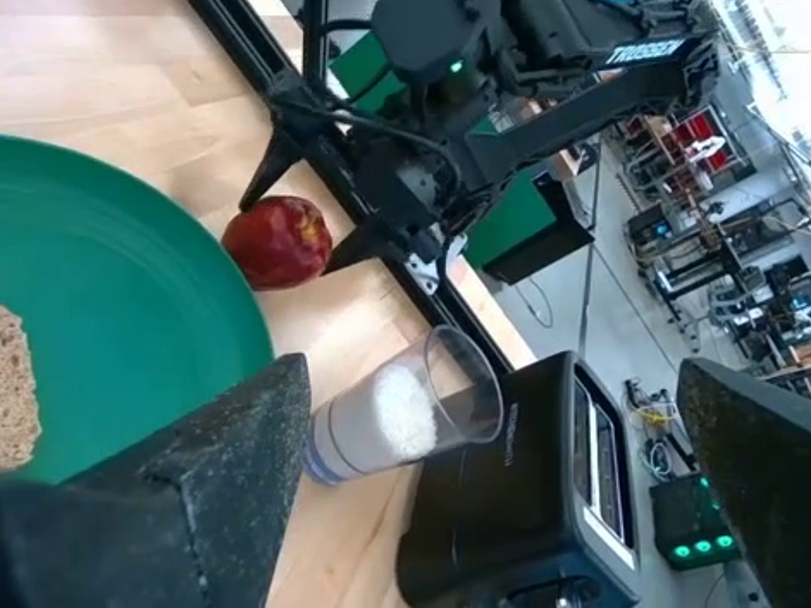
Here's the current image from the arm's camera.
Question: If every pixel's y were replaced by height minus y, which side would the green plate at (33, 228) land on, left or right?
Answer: left

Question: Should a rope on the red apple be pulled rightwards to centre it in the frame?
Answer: yes

